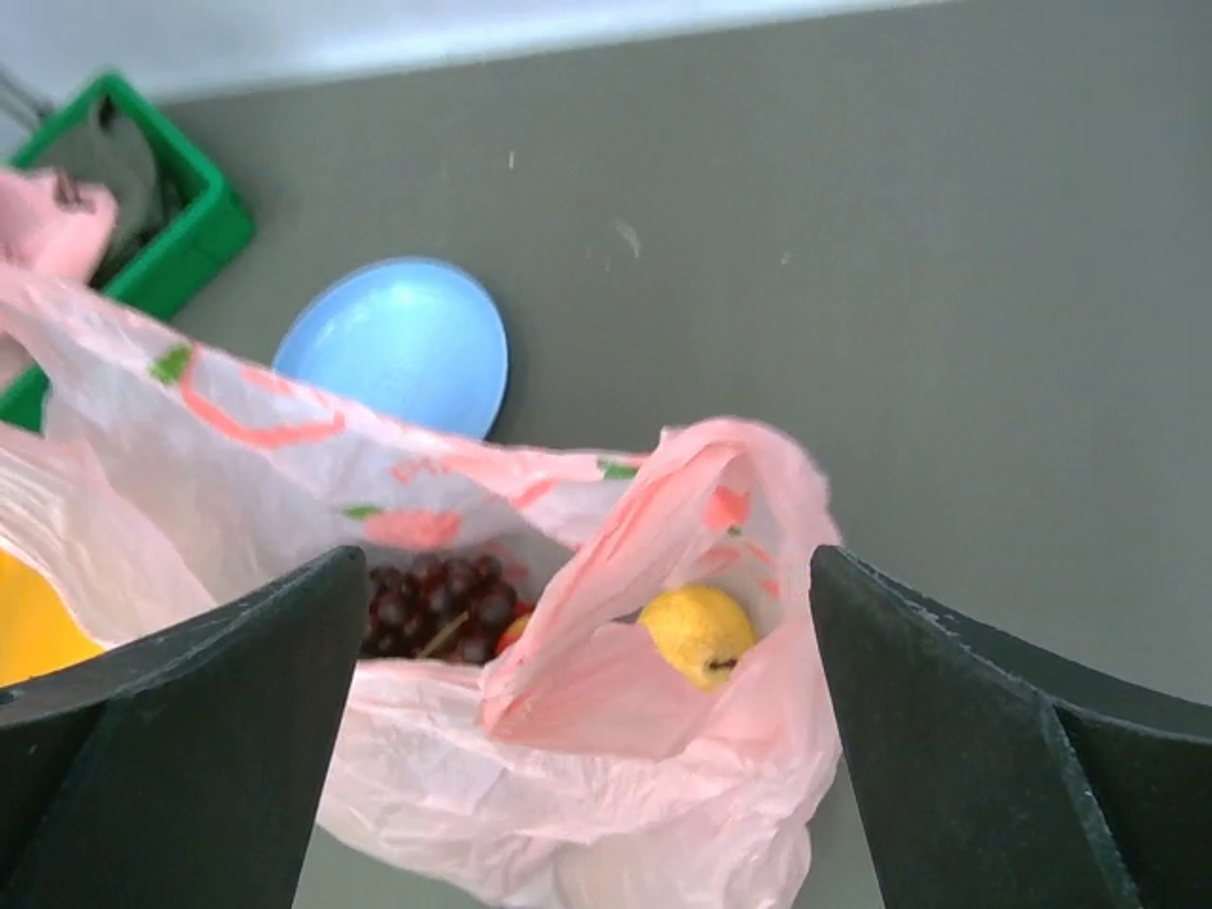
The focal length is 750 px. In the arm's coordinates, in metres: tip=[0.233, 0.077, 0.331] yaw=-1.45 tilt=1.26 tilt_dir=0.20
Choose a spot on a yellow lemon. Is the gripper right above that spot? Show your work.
Yellow lemon: pixel (695, 629)
Where the gripper would land: (716, 673)
Gap right in the picture ≈ -0.009 m
Gap up in the picture ≈ 0.022 m
Picture right, in the arm's axes = (cos(yaw), sin(yaw)) = (cos(-1.45), sin(-1.45)) = (0.121, -0.993)
Picture up, in the arm's axes = (-sin(yaw), cos(yaw)) = (0.993, 0.121)
Move = gap right × picture right + gap up × picture up = -0.009 × (0.121, -0.993) + 0.022 × (0.993, 0.121) = (0.021, 0.012) m
New position = tip + move = (0.233, 0.077) + (0.021, 0.012) = (0.254, 0.089) m
Distance to move = √(0.021² + 0.012²) = 0.024 m
Lined up (within 0.02 m)? 0.024 ≥ 0.02, so no
